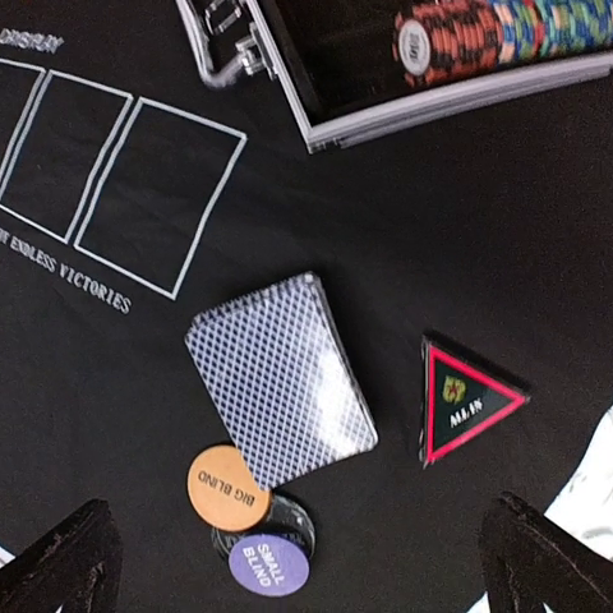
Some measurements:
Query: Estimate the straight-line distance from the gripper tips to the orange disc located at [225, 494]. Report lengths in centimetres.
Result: About 14 cm
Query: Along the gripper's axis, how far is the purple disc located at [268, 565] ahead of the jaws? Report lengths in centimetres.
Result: About 7 cm
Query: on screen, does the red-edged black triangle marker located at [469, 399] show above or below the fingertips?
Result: Above
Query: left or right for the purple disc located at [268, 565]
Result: Left
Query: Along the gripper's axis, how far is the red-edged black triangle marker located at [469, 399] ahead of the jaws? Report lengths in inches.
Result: About 4 in
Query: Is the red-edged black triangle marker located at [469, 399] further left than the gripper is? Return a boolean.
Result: False
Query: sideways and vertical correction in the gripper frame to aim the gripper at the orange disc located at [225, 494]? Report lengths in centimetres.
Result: 4 cm left, 10 cm down
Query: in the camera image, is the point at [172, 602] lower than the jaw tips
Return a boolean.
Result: True
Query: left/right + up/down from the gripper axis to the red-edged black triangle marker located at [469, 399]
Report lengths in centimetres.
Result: 9 cm right, 4 cm down
